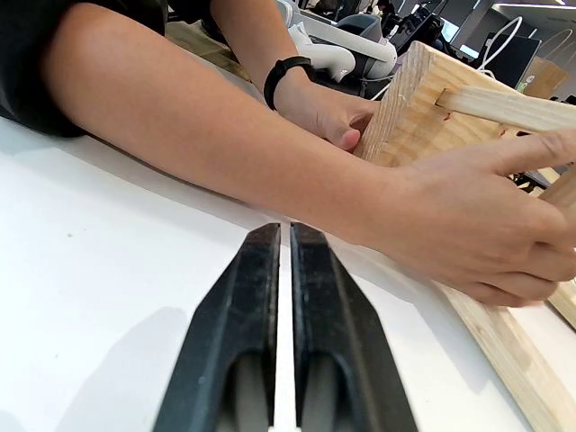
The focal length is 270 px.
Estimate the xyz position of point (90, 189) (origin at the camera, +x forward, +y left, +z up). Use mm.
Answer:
(174, 124, 21)

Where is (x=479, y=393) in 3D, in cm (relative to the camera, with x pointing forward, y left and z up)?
(17.5, -12.4, -11.0)

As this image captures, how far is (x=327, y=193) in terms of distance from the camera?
0.170m

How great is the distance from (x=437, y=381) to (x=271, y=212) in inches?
6.31

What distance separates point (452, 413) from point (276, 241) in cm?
16.5

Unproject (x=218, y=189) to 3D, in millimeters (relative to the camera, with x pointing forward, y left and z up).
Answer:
(189, 47, 23)

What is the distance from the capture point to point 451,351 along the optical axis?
7.54 inches

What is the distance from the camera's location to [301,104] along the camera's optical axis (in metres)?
0.289

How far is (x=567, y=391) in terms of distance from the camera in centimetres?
17.2

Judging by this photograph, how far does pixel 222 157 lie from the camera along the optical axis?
0.170 m

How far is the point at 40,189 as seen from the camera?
0.160 m

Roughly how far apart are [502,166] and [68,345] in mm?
236

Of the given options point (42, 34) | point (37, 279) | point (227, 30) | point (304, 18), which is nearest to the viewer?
point (37, 279)

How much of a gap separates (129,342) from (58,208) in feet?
0.300

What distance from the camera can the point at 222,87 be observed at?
0.566ft

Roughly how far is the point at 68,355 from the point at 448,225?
0.202m

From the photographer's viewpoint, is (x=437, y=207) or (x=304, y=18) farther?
(x=304, y=18)

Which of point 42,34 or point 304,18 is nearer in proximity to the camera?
point 42,34

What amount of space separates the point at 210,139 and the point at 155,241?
0.070 metres

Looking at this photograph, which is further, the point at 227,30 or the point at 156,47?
the point at 227,30

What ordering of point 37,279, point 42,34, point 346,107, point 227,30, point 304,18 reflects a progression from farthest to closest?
point 304,18 > point 227,30 > point 346,107 > point 42,34 > point 37,279

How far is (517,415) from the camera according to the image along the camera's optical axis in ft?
0.568

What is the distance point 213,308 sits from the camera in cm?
6.1
